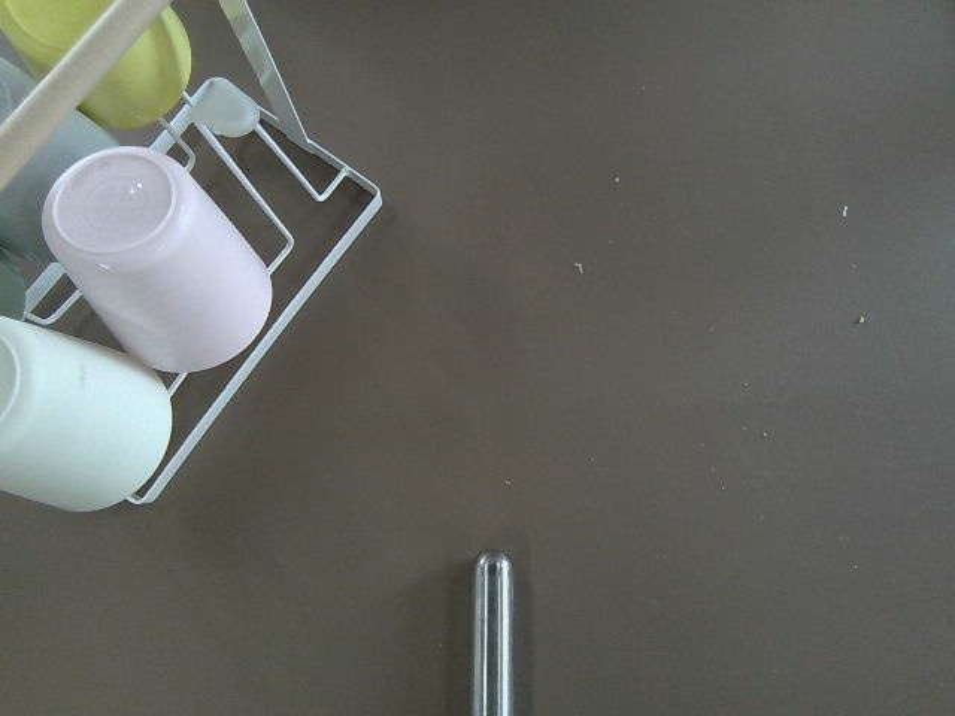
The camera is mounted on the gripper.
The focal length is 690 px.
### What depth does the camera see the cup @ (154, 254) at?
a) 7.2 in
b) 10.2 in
b) 10.2 in

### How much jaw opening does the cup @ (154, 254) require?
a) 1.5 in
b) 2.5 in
b) 2.5 in

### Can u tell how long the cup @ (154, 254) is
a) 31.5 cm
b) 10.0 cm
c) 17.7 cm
b) 10.0 cm

